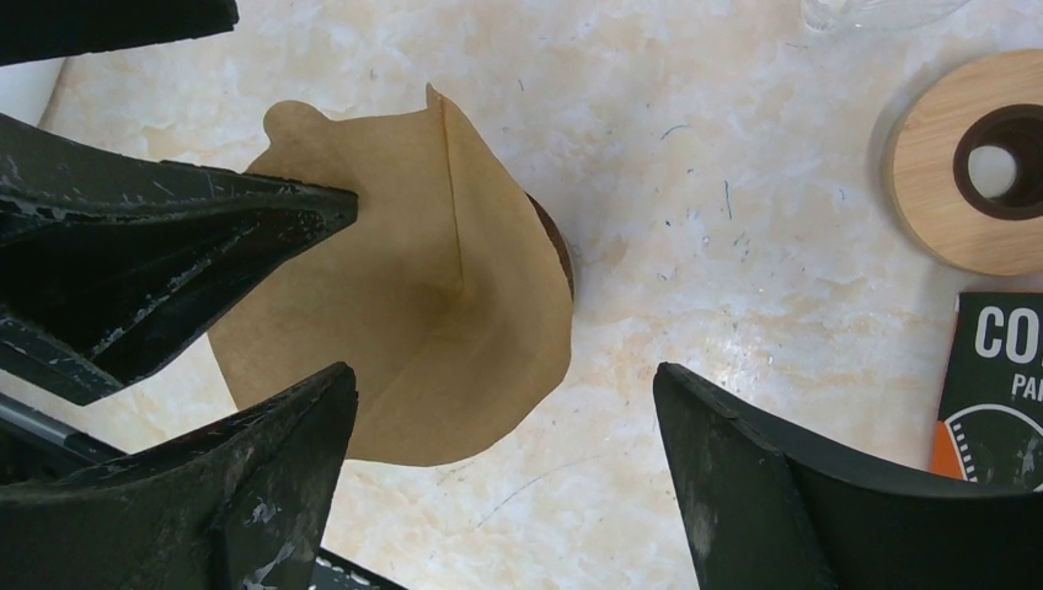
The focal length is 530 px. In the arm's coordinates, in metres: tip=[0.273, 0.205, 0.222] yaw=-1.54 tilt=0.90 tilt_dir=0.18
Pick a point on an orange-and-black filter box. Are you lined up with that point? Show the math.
Orange-and-black filter box: pixel (987, 451)
Spot straight below the gripper: (570, 335)
Offset right in the picture ≈ 0.221 m
Offset up in the picture ≈ -0.056 m
Picture right, in the arm's axes = (cos(yaw), sin(yaw)) = (cos(-1.54), sin(-1.54)) = (0.031, -1.000)
Picture up, in the arm's axes = (-sin(yaw), cos(yaw)) = (1.000, 0.031)
Move = offset right * picture right + offset up * picture up = 0.221 * (0.031, -1.000) + (-0.056) * (1.000, 0.031) = (-0.049, -0.223) m
Target = tip + move = (0.273, 0.205) + (-0.049, -0.223) = (0.224, -0.018) m
Distance to move = sqrt((-0.049)^2 + (-0.223)^2) = 0.228 m
Lined up (within 0.02 m)? 0.228 >= 0.02, so no
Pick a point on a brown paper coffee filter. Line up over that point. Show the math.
Brown paper coffee filter: pixel (424, 298)
Spot straight below the gripper: (570, 335)
Offset right in the picture ≈ -0.038 m
Offset up in the picture ≈ 0.021 m
Picture right, in the arm's axes = (cos(yaw), sin(yaw)) = (cos(-1.54), sin(-1.54)) = (0.031, -1.000)
Picture up, in the arm's axes = (-sin(yaw), cos(yaw)) = (1.000, 0.031)
Move = offset right * picture right + offset up * picture up = -0.038 * (0.031, -1.000) + 0.021 * (1.000, 0.031) = (0.020, 0.039) m
Target = tip + move = (0.273, 0.205) + (0.020, 0.039) = (0.293, 0.244) m
Distance to move = sqrt(0.020^2 + 0.039^2) = 0.044 m
Lined up to begin with (within 0.02 m)? 0.044 >= 0.02, so no
